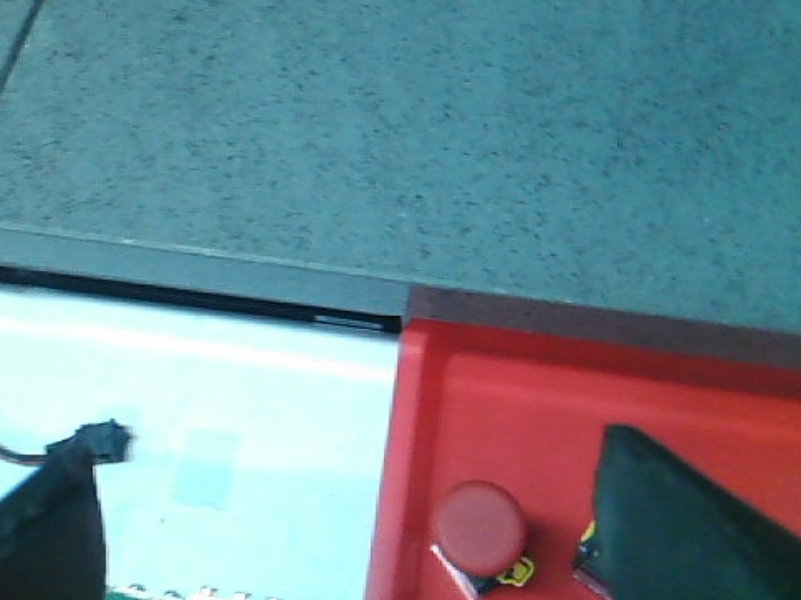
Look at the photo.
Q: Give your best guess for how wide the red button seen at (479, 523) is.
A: About 3.7 centimetres
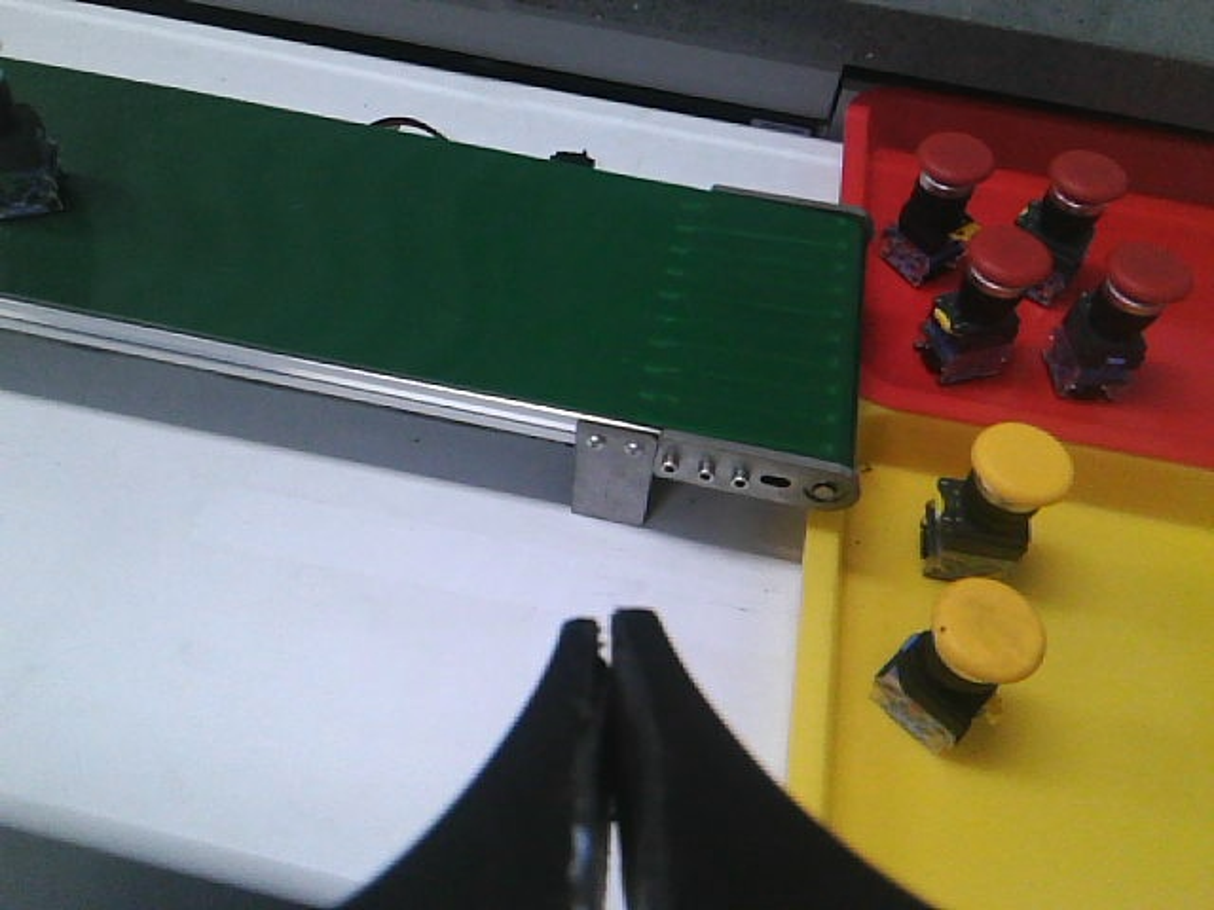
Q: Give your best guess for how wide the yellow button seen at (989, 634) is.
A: About 3.8 centimetres
